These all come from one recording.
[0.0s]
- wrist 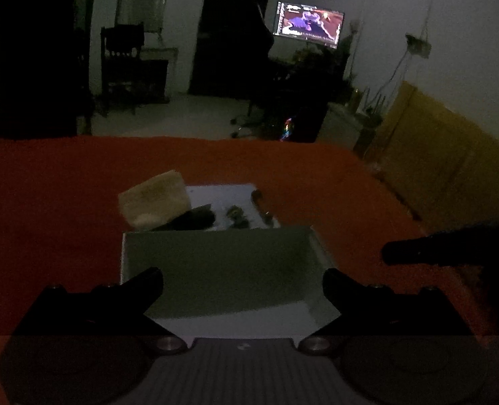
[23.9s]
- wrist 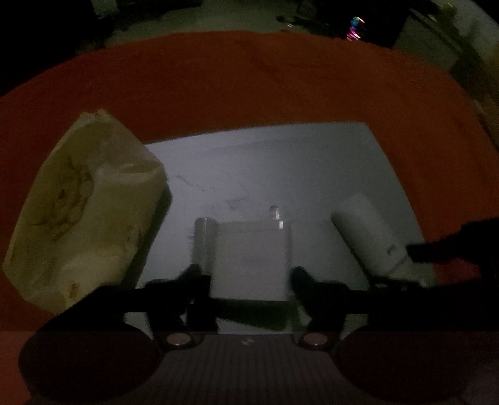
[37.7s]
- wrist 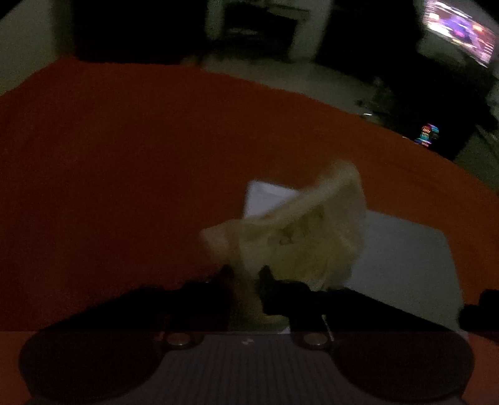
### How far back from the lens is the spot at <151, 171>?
30.3 cm

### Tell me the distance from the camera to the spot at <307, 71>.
205.4 cm

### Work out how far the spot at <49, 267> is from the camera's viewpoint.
19.5 cm

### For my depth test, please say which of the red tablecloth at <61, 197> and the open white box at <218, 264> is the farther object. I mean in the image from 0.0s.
The red tablecloth

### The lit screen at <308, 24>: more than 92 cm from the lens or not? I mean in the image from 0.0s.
Yes

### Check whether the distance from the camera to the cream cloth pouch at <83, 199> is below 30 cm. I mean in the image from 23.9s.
Yes

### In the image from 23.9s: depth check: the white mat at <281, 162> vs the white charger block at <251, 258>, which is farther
The white mat

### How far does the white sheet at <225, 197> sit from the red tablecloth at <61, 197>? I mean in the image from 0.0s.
47.2 cm

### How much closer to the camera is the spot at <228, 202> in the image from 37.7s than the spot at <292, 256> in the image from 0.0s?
20.9 cm

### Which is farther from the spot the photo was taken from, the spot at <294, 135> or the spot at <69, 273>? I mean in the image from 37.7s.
The spot at <294, 135>

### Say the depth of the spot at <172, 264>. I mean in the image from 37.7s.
23.8 cm

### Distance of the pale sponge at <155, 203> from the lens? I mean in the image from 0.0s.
51.0 cm

